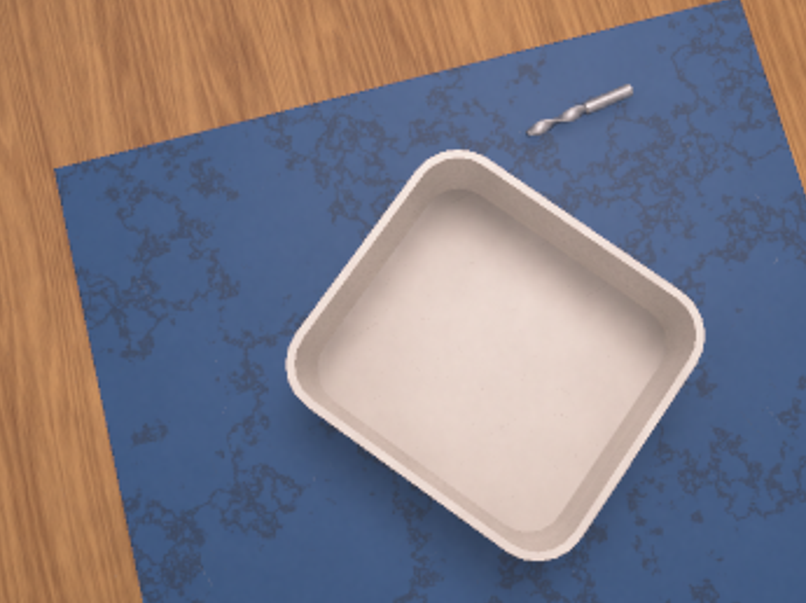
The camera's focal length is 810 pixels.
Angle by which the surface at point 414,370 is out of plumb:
90°
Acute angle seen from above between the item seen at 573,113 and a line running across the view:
23°
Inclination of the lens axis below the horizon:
82°
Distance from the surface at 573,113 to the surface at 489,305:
16.3 cm
